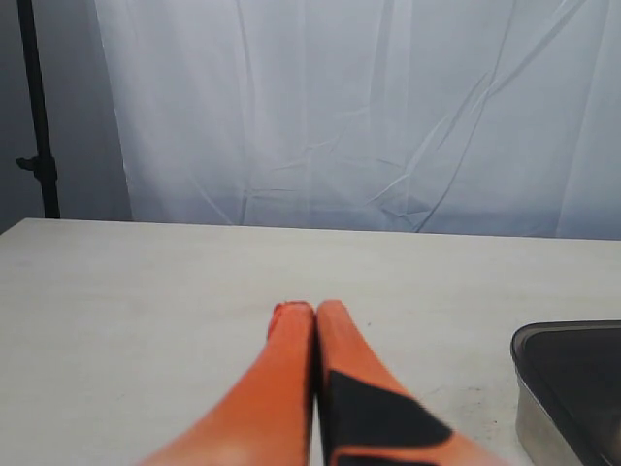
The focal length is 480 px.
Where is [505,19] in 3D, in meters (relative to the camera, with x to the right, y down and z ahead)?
(0.264, -0.258, 0.653)

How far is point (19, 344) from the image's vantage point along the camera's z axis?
1.500ft

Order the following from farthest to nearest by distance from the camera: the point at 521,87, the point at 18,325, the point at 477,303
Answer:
the point at 521,87
the point at 477,303
the point at 18,325

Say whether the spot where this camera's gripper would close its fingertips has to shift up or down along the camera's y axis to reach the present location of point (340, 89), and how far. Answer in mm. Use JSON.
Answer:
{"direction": "up", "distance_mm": 208}

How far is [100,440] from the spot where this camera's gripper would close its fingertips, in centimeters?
31.9

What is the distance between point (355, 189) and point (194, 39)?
325 millimetres

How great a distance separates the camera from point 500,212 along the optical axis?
0.767 meters

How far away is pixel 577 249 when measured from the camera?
27.32 inches

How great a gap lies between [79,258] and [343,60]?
1.450 feet

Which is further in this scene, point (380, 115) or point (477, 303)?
point (380, 115)

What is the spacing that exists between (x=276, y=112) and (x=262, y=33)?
11.0 centimetres

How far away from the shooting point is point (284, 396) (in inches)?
2.98

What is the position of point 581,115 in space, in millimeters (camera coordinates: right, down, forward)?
(393, -138, 698)

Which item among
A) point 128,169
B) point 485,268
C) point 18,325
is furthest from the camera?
point 128,169

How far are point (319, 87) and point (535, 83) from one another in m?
0.305

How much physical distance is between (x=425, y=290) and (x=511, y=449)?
0.724 feet

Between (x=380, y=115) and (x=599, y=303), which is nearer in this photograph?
(x=599, y=303)

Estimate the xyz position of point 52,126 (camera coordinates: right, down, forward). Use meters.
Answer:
(-0.409, -0.134, 0.769)

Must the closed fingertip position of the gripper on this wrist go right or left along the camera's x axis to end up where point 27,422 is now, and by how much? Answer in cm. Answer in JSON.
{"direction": "left", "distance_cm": 21.9}

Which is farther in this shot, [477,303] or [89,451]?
[477,303]

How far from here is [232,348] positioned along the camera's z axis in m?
0.459

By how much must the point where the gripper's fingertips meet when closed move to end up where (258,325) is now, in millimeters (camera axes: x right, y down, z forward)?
(-54, 86, 372)

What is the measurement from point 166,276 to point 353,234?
27.4 cm

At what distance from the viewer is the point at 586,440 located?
0.285 meters

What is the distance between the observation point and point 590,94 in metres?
0.685

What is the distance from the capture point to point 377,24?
661 mm

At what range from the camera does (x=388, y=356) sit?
1.500 ft
